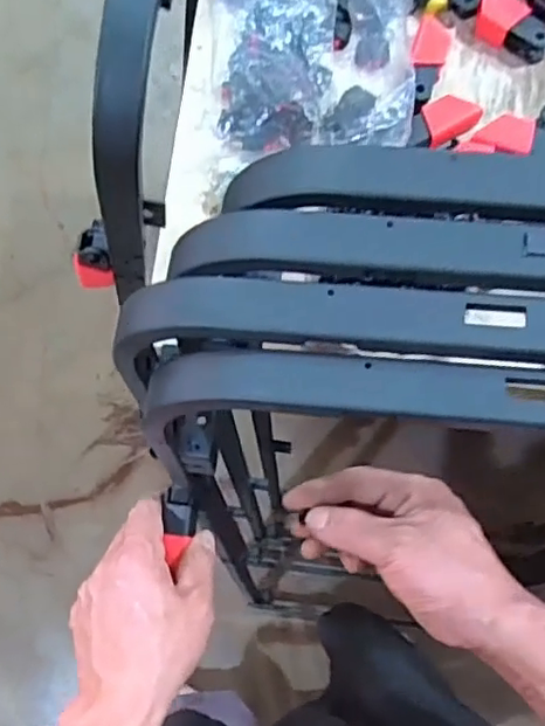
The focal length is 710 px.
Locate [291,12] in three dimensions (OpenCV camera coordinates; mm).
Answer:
(16, -338, 738)

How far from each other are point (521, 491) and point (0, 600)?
1055mm

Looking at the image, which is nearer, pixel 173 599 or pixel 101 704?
pixel 101 704

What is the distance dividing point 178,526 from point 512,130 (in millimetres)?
488

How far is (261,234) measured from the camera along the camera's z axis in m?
0.395

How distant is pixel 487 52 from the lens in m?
0.753

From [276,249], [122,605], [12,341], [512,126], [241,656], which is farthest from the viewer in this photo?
[12,341]

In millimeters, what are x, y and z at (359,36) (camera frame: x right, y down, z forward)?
(82, -314, 742)

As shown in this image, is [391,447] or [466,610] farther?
[391,447]

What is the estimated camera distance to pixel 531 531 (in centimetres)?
133.1

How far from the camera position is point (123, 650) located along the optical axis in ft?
1.369

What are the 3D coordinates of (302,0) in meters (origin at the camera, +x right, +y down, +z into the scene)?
(0.026, -0.353, 0.747)

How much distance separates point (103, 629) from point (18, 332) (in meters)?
1.203

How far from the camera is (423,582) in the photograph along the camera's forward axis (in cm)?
43.0

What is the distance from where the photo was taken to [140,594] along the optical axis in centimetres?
43.2

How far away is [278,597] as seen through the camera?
4.291 ft

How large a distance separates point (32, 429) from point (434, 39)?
39.42 inches

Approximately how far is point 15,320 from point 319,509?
1221 mm

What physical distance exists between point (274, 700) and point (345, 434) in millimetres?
516

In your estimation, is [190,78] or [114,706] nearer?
[114,706]

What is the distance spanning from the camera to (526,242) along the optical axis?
36.2cm

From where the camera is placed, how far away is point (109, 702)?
40.0 centimetres

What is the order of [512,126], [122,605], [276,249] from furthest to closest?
[512,126] > [122,605] > [276,249]
